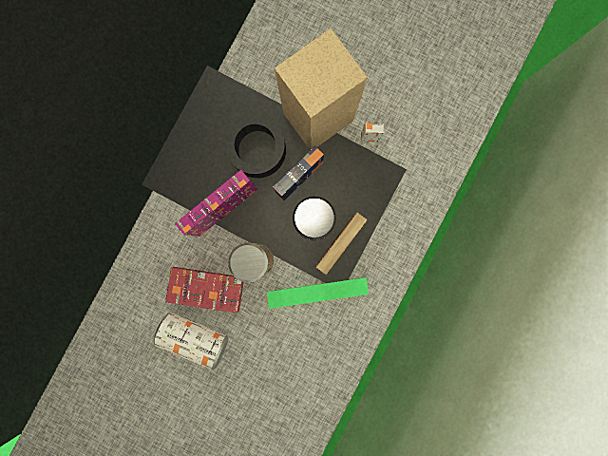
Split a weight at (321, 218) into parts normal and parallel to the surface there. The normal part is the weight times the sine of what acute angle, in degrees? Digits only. 90
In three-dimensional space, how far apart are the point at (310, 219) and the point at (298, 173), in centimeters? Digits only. 9
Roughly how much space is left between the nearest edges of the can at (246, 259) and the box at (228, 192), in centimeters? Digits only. 7
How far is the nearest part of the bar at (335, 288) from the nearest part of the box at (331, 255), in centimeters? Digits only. 2
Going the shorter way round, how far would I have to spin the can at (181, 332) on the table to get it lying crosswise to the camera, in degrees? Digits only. 22
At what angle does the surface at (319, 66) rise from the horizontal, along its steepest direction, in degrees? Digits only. 0
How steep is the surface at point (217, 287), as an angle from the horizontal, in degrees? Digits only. 0
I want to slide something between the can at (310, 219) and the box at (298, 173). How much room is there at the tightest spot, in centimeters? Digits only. 3
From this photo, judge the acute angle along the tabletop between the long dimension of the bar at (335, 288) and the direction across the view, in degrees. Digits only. 8
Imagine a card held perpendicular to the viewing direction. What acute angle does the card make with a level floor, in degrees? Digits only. 3
